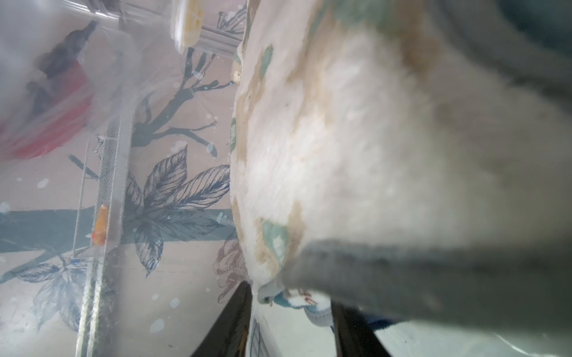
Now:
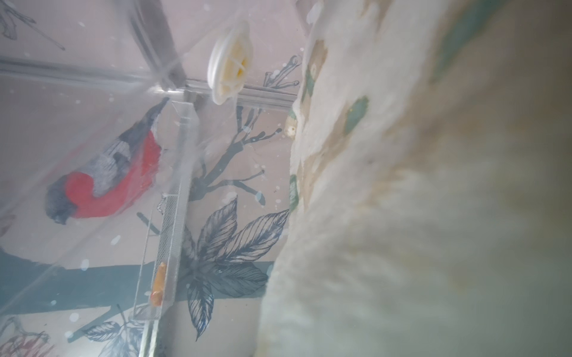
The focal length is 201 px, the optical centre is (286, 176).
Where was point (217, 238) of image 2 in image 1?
[165, 186]
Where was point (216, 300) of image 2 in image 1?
[166, 242]
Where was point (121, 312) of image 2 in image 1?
[58, 255]
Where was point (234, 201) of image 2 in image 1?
[184, 150]
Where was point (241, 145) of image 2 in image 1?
[191, 93]
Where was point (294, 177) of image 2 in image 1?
[234, 120]
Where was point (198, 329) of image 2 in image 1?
[148, 268]
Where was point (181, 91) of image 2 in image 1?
[116, 17]
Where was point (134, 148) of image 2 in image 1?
[56, 79]
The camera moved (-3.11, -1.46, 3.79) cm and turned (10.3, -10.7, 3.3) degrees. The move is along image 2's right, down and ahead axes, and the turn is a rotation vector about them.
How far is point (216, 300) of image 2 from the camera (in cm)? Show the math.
In image 1: (166, 242)
Lens distortion: small, but non-square pixels can throw off triangulation
Depth by eye ≈ 51.1 cm
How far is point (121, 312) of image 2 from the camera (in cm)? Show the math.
In image 1: (58, 255)
Lens distortion: small, but non-square pixels can throw off triangulation
Depth by eye ≈ 47.2 cm
